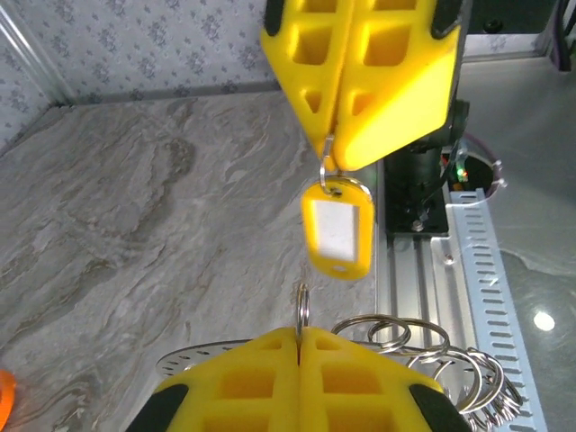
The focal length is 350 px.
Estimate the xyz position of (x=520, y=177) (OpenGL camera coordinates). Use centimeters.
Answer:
(28.5, 4.9, -43.7)

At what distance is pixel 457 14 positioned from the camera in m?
0.077

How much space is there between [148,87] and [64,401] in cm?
66.5

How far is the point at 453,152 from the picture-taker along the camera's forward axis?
45.3 cm

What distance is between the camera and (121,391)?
34.5 cm

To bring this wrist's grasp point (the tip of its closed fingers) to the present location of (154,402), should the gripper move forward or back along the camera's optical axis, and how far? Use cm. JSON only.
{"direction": "back", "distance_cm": 3.4}

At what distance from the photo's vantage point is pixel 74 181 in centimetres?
58.3

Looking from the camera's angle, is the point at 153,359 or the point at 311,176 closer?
the point at 153,359

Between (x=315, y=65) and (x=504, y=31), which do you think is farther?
(x=504, y=31)

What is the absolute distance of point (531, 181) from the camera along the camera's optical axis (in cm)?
43.0

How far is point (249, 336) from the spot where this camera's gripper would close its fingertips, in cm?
28.5

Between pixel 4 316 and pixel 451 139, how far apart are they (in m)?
0.560

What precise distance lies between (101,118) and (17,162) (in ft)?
0.555

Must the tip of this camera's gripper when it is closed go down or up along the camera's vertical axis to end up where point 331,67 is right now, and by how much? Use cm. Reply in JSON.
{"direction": "up", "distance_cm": 7.2}

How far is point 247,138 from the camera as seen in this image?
0.583 m

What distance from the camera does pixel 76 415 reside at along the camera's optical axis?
0.337m

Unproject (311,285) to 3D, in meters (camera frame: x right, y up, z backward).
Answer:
(0.021, -0.076, -0.387)

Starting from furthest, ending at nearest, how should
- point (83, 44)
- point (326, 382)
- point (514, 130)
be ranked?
point (83, 44) > point (514, 130) > point (326, 382)

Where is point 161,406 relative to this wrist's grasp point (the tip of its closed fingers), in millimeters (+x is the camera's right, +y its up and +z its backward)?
(-23, 3, 35)

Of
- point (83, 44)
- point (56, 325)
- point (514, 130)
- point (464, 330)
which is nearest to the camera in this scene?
point (464, 330)

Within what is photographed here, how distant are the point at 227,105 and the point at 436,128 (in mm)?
609

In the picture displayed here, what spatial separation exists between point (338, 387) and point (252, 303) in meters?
0.323

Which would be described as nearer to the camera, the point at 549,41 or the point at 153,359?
the point at 153,359

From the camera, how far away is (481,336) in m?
0.325

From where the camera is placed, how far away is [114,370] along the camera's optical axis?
1.179ft

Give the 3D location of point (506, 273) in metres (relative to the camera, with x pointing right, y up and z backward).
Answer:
(0.220, -0.058, -0.361)

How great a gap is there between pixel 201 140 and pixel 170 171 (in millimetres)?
80
